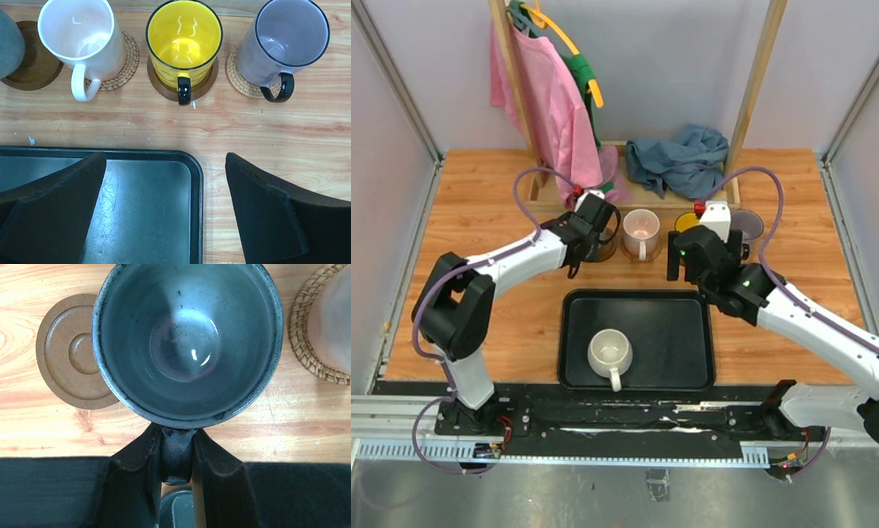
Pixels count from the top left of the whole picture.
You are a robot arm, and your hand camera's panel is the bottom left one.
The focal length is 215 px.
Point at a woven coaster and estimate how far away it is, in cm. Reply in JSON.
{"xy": [307, 346], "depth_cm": 18.4}
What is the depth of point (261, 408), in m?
0.203
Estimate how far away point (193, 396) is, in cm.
11.4
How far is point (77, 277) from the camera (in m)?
0.206
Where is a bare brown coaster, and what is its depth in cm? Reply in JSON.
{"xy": [71, 357], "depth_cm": 21.4}
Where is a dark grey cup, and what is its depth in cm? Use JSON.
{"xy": [186, 341], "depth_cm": 12.3}
